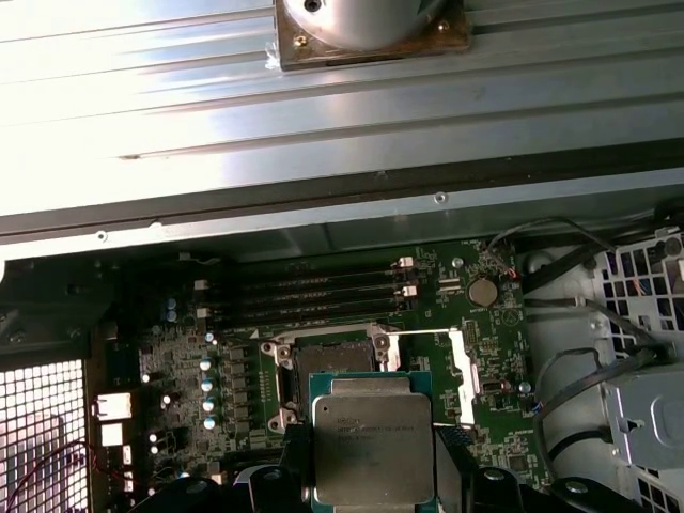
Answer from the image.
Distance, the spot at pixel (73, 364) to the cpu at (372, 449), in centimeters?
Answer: 22.0
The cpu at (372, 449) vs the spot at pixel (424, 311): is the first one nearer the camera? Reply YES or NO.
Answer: YES
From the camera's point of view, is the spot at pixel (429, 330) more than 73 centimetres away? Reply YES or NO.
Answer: NO
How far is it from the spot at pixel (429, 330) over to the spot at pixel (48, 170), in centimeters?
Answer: 32.4
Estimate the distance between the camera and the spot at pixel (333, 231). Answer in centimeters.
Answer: 24.4
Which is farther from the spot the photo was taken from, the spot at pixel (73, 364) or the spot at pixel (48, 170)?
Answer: spot at pixel (48, 170)
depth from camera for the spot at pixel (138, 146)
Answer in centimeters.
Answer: 33.3
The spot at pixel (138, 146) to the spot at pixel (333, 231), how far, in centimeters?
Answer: 19.5
